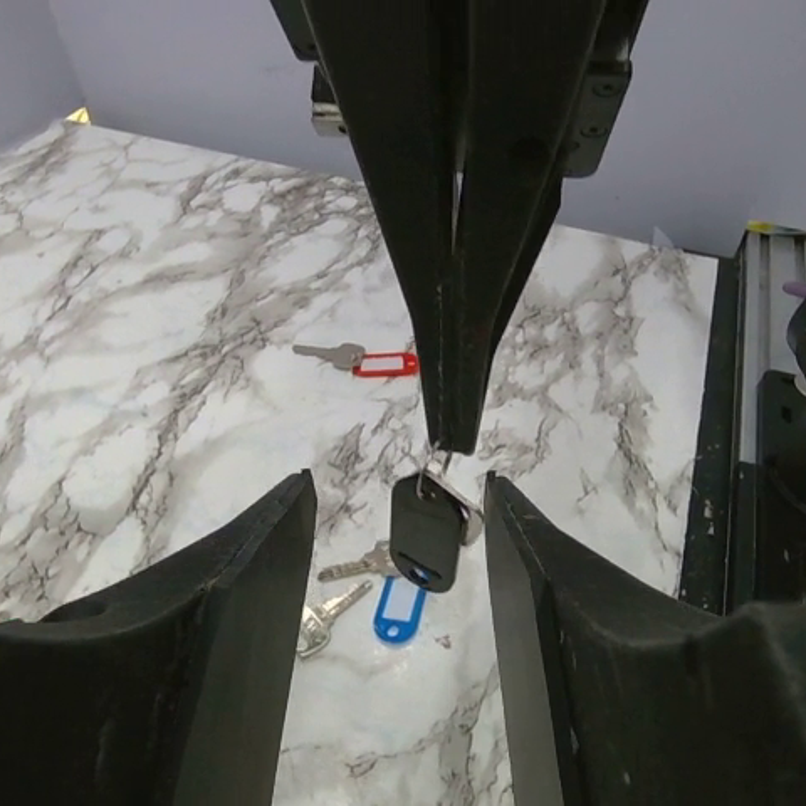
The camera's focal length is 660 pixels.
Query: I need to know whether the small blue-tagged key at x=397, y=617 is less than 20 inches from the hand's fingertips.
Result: yes
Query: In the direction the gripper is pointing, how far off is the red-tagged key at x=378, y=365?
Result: approx. 9.5 inches
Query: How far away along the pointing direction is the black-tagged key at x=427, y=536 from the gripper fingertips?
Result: approx. 0.2 inches
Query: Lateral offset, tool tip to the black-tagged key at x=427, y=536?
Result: 0.3 inches to the right
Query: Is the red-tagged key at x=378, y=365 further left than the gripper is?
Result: yes
